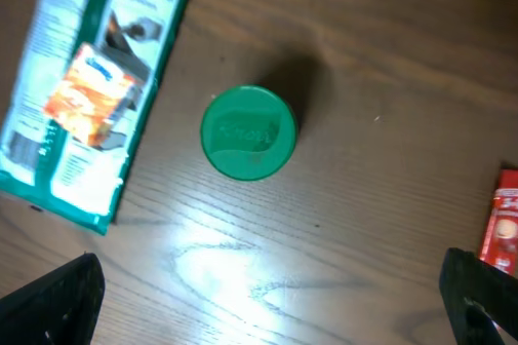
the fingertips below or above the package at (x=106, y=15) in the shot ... Below.
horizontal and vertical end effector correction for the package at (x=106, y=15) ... 15cm to the left, 6cm up.
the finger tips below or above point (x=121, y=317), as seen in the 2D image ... Above.
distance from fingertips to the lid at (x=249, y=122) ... 14cm.
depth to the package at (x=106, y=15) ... 30cm.
